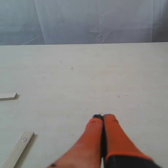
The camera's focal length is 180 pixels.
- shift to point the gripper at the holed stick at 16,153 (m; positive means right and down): (-0.142, 0.145)
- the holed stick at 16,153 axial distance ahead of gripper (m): 0.137
